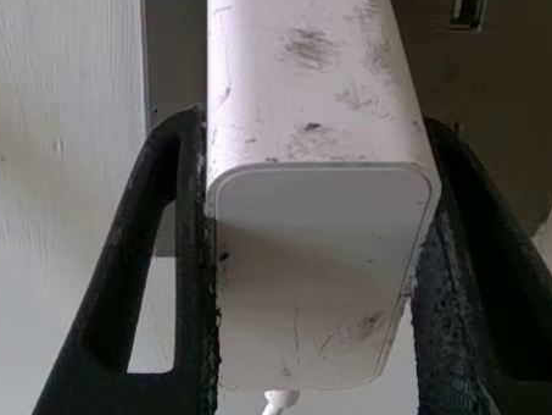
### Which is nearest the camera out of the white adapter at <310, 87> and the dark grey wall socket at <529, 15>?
Going with the white adapter.

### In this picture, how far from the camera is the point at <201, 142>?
It's about 11.6 cm away.

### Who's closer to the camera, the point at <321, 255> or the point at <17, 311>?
The closer one is the point at <321, 255>.

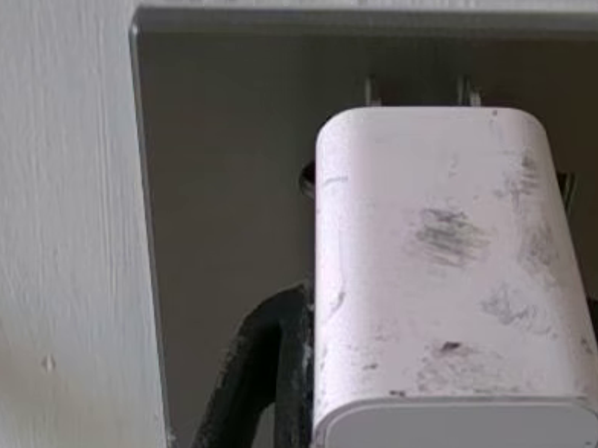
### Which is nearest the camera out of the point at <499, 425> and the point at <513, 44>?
Going with the point at <499, 425>.

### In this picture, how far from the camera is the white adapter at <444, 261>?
It's about 10.6 cm away.

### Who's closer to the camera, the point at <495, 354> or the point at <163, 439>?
The closer one is the point at <495, 354>.

